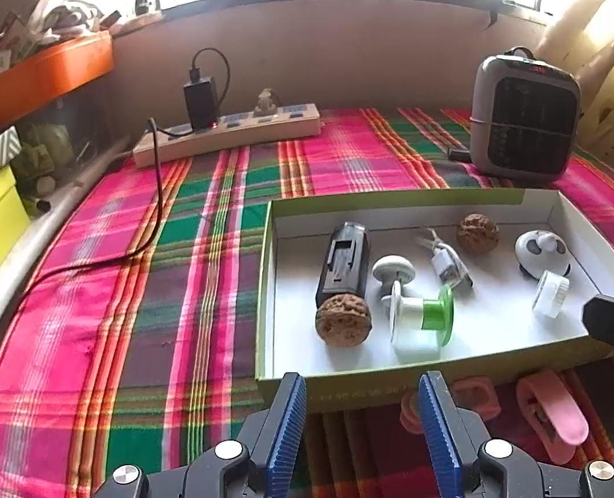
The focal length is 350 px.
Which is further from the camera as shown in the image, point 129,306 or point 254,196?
point 254,196

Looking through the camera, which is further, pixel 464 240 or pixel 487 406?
pixel 464 240

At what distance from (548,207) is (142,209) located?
1.270 ft

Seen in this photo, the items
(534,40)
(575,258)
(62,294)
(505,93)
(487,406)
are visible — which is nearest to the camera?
(487,406)

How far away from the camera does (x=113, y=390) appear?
0.180 metres

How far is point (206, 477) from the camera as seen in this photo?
65 mm

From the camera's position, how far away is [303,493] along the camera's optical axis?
0.130 meters

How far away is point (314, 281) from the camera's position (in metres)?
0.231

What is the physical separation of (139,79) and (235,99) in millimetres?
188

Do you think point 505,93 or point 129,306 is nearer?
point 129,306

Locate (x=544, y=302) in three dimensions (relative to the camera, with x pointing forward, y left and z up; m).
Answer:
(0.176, -0.142, -0.029)

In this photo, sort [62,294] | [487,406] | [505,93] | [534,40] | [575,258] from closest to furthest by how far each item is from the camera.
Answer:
[487,406]
[575,258]
[62,294]
[505,93]
[534,40]

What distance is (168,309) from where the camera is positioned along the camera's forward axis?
8.97 inches

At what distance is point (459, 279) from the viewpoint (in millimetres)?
209

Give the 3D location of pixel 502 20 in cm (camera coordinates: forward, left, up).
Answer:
(47.2, -32.6, 43.0)

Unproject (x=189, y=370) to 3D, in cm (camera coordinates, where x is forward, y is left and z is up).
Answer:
(18.8, 7.0, -6.7)

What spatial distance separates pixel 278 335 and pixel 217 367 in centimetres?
4.0

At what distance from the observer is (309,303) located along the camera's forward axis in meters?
0.215

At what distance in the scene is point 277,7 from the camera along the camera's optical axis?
488mm

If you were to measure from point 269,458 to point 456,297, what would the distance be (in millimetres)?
172

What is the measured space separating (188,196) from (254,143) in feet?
0.443

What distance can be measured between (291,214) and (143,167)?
29.7cm

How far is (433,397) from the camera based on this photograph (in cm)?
9.2
